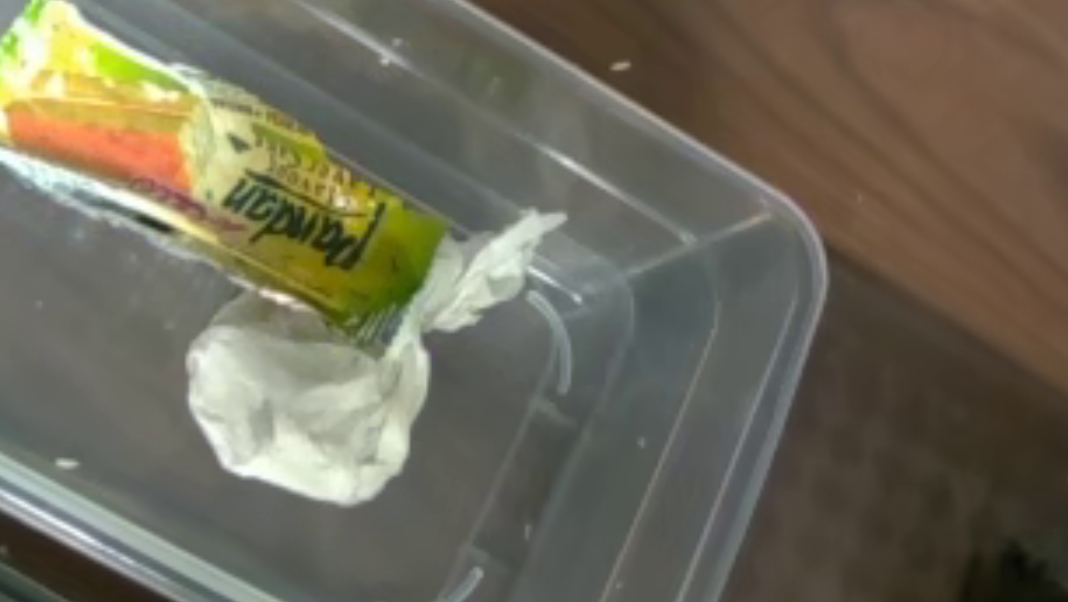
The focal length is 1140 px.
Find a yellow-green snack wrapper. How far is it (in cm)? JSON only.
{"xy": [176, 152], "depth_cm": 29.9}
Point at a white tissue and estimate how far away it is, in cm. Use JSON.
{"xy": [302, 400], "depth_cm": 28.4}
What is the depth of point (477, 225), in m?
0.324
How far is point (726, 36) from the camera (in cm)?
39.1
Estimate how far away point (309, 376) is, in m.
0.284
